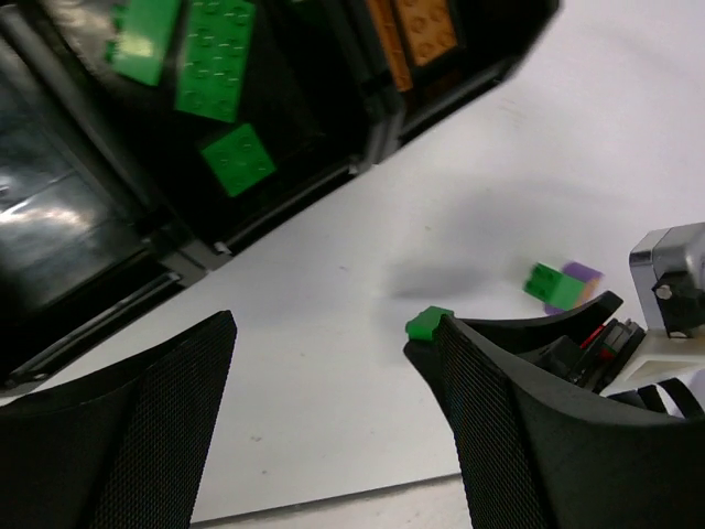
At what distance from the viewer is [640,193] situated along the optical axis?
1.479ft

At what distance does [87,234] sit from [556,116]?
36.3cm

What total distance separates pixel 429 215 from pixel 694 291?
20.0cm

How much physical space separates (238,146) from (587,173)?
1.087 feet

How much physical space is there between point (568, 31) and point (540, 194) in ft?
0.430

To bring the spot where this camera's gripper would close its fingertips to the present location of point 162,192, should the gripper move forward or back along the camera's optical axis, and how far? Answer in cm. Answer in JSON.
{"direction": "forward", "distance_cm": 3.4}

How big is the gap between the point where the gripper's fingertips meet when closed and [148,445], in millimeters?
73

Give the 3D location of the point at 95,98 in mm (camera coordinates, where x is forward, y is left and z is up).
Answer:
(166, 100, 66)

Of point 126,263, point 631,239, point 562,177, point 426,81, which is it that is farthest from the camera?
point 631,239

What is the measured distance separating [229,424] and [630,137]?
44.9 cm

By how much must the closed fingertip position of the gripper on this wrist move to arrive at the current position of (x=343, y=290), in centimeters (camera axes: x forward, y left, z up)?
(18.8, 0.0, 0.0)

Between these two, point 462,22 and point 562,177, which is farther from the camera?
point 562,177

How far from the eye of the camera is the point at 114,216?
24.7cm

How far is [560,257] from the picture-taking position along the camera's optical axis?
1.424ft

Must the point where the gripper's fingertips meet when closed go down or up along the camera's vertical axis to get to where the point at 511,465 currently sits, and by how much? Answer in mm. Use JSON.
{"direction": "down", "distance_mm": 20}

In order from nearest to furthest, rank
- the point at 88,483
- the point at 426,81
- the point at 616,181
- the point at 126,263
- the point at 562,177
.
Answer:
the point at 88,483, the point at 126,263, the point at 426,81, the point at 562,177, the point at 616,181

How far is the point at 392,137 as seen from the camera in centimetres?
24.1

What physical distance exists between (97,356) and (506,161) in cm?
33.7

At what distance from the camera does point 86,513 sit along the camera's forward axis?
7.3cm

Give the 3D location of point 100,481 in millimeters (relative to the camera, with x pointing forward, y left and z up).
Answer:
(72, 42, -36)

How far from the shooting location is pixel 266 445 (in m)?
0.365

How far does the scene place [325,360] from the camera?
0.357 meters

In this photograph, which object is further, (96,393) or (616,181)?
(616,181)

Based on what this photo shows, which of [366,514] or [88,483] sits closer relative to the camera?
[88,483]

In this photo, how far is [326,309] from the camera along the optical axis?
0.338m

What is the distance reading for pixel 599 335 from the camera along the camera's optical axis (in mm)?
210

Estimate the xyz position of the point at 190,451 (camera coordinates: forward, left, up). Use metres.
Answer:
(0.112, 0.042, -0.048)
